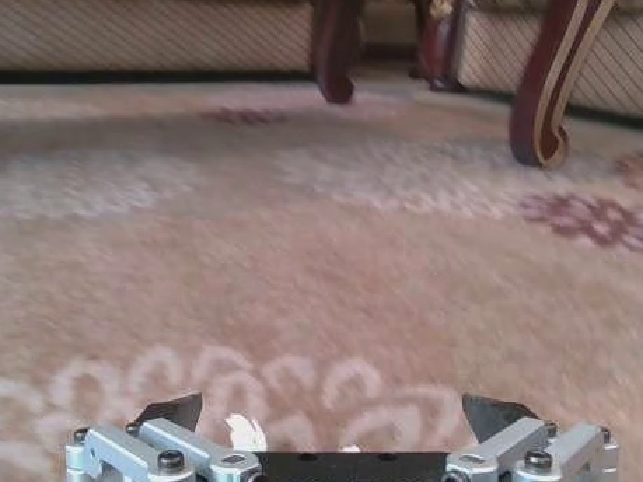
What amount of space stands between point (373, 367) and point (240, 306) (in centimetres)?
12.5

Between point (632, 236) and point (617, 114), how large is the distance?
2.838 ft

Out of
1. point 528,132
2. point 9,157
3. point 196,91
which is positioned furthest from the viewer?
point 196,91

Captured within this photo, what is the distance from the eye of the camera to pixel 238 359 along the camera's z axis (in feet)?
1.19

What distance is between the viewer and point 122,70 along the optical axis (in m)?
1.64

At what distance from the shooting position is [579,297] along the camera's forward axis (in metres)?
0.48

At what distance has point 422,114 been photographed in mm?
1413

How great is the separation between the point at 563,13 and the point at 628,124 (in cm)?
63.8

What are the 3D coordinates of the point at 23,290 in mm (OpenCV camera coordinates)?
(-241, 40, 433)

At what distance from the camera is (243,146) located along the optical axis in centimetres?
96.1

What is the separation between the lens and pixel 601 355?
39.3 centimetres

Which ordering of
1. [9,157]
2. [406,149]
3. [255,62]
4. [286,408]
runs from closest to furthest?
[286,408]
[9,157]
[406,149]
[255,62]

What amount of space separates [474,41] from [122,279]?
1512 mm

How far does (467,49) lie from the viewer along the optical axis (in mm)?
1717

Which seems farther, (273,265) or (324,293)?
(273,265)

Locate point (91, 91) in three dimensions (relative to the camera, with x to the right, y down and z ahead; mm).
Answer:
(-628, -407, 1509)

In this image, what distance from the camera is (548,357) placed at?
38.7 cm

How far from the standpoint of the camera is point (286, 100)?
59.73 inches

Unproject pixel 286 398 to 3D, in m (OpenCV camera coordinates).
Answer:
(-0.021, 0.095, 0.326)

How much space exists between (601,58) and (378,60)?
165.4 centimetres

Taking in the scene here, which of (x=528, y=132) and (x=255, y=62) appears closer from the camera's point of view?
(x=528, y=132)

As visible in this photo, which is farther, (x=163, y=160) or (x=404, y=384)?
(x=163, y=160)

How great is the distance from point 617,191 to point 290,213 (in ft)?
1.65
